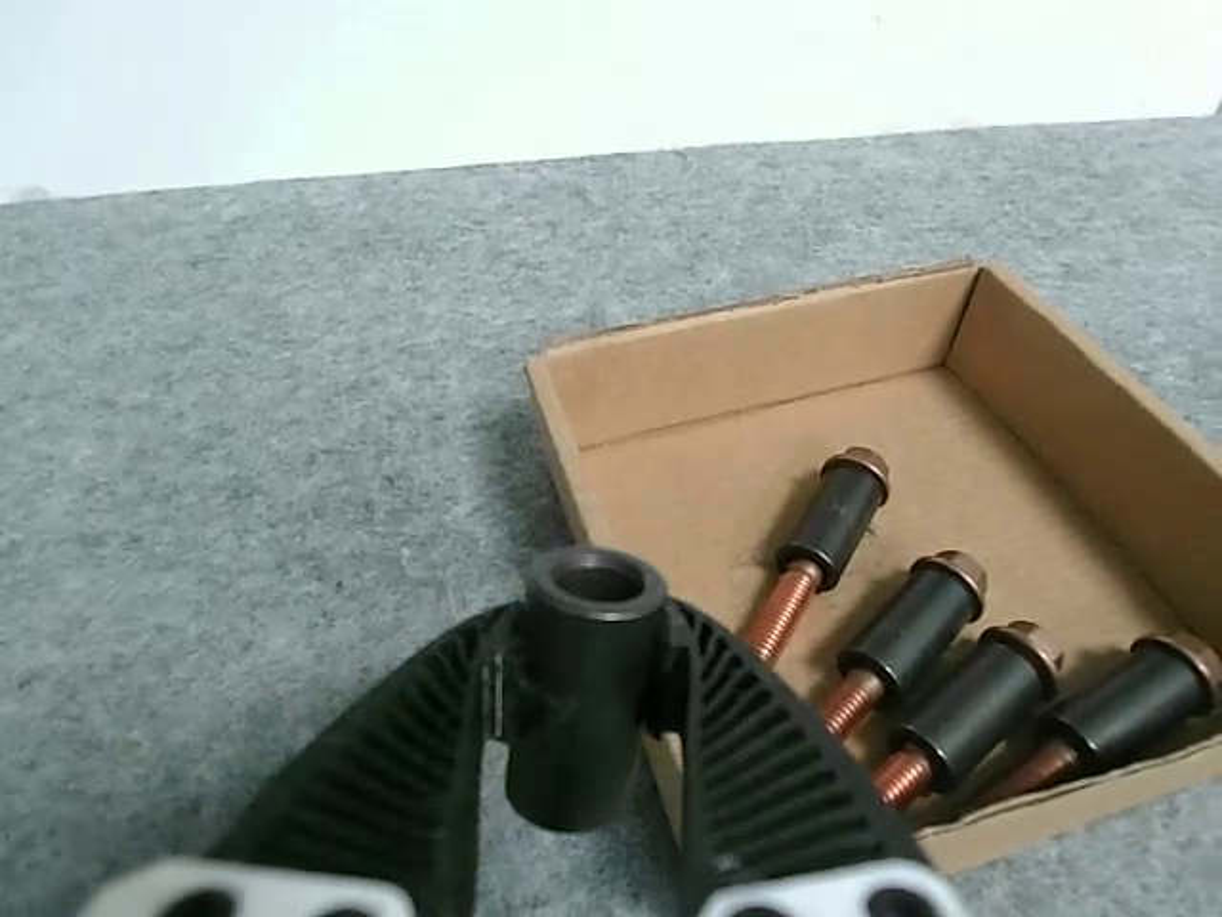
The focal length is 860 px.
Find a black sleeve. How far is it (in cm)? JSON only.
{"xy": [581, 673], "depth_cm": 10.7}
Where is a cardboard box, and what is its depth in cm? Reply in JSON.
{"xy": [745, 341], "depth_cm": 26.4}
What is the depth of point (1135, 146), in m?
0.423
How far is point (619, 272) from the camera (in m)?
0.349
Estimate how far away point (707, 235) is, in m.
0.369
